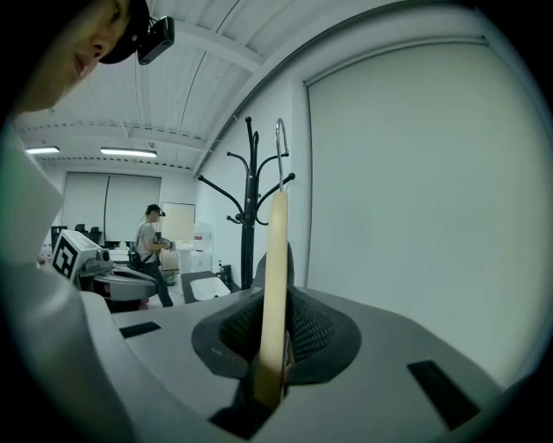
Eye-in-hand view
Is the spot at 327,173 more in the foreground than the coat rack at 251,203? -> No
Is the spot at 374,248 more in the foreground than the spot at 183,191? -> Yes
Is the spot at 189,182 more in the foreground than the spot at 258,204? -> No
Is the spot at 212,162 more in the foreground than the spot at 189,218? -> Yes
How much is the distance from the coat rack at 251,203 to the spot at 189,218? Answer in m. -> 3.8 m
